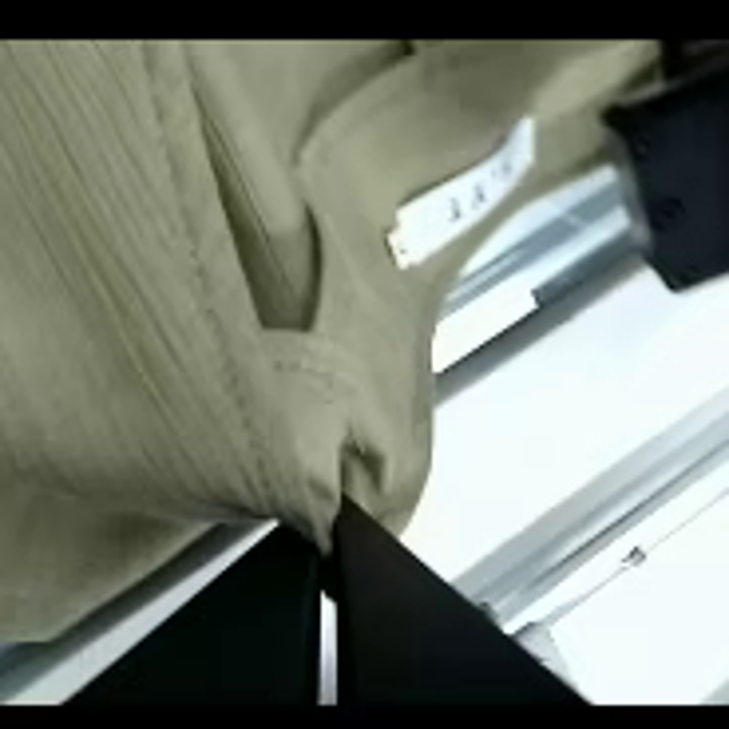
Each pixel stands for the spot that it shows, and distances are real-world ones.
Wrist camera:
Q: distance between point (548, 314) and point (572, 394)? roughly 2.9 cm
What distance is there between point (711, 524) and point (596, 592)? It's about 4.8 cm.
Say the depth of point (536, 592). The camera is 31.4 cm from point (536, 592).
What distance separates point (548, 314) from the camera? It's about 31.0 cm away.
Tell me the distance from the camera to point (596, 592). About 32.1 cm.
